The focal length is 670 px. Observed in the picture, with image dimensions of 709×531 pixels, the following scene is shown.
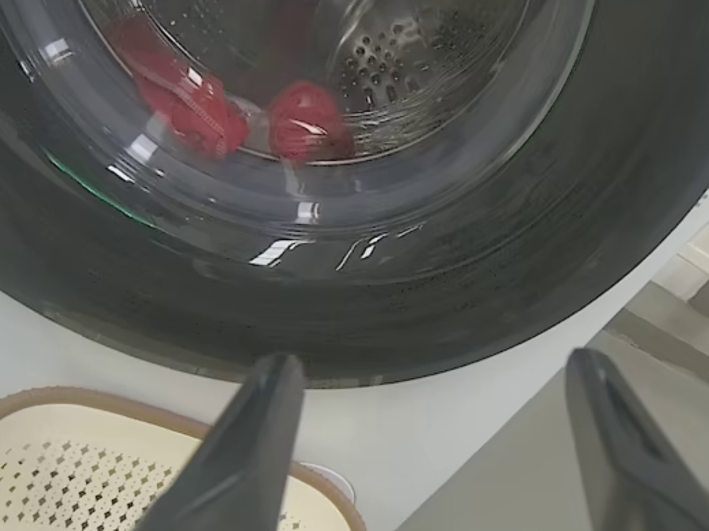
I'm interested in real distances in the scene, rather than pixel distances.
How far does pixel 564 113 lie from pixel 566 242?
0.076 metres

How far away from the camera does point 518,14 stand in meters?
0.387

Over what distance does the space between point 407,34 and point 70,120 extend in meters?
0.210

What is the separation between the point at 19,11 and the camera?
1.255ft

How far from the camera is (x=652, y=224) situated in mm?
372

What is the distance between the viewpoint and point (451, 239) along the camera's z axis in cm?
41.2

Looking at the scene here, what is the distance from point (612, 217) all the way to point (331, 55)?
21.7 cm

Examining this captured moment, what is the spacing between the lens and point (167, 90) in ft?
1.529

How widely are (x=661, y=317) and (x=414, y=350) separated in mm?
1360

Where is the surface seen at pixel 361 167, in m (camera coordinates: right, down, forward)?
(0.007, -0.068, 0.473)

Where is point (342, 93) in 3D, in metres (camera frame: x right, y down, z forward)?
(-0.007, -0.118, 0.470)

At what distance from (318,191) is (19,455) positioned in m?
0.296

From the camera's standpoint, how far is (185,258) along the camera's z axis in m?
0.422

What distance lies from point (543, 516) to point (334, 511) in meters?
0.475

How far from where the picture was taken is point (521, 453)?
0.975 m

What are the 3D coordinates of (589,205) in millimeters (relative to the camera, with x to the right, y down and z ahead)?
(138, -35, 377)

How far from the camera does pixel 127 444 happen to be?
0.525 metres

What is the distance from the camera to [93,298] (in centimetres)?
42.1
